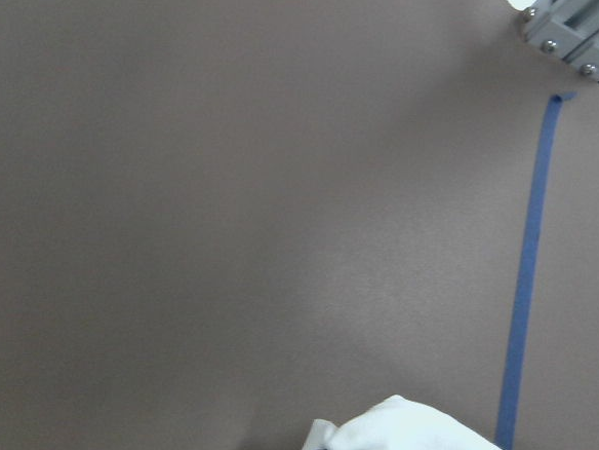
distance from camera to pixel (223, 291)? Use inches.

Approximately 8.2 in.

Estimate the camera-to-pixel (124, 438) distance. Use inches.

Approximately 7.0 in.

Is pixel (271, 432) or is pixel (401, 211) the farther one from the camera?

Pixel (401, 211).

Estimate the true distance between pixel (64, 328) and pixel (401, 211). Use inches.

Approximately 6.5 in.

